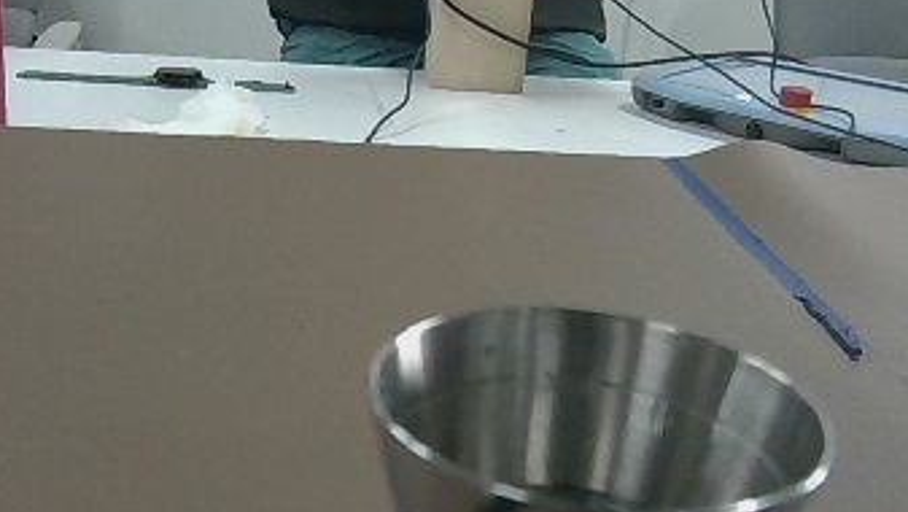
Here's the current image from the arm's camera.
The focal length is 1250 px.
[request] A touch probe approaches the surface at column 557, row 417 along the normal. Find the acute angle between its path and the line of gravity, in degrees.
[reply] 69
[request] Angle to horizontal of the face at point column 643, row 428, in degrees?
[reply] 69
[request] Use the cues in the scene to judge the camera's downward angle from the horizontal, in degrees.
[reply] 21
